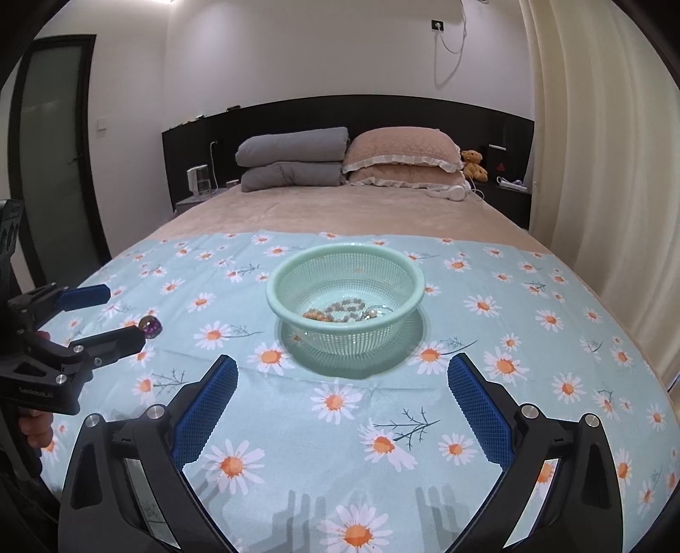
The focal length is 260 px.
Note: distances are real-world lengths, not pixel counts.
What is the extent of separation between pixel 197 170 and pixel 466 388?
6.511 feet

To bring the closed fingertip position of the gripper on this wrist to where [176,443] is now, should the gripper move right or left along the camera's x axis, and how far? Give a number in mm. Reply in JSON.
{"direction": "left", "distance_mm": 49}

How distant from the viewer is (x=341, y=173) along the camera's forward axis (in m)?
1.357

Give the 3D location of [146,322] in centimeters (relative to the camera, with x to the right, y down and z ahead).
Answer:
(-31.7, 6.6, 34.4)

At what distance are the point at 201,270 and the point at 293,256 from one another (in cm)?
26.0

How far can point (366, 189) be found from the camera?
125.1 cm

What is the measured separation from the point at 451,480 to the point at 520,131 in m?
2.100

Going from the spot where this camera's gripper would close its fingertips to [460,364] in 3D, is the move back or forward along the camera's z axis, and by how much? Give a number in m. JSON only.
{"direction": "back", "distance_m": 0.033}

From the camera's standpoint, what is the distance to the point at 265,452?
0.681ft

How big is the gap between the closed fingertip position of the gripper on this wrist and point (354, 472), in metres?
0.150

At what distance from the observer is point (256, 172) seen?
135.3 cm

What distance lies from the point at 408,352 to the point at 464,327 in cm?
10.1

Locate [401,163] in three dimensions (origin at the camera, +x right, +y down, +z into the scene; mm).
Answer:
(342, -650, 1295)

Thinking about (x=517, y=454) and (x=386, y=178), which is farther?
(x=386, y=178)

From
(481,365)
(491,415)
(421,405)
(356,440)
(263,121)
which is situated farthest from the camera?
(263,121)

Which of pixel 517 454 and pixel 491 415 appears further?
pixel 491 415

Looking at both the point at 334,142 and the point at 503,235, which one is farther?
the point at 334,142

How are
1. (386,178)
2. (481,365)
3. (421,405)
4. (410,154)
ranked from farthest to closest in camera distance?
(386,178)
(410,154)
(481,365)
(421,405)

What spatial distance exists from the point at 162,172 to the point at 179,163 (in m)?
0.201

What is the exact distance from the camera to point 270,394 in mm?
269

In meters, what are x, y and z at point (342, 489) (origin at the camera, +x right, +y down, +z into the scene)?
(0.003, 0.180, 0.176)

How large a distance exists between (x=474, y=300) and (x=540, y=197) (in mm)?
1332

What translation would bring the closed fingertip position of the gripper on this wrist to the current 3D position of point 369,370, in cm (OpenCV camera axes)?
(3.6, 6.8, 16.9)

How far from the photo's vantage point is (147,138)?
1.515 m

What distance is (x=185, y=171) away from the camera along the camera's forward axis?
1815mm

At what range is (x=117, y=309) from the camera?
39.5cm

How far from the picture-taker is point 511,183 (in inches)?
54.24
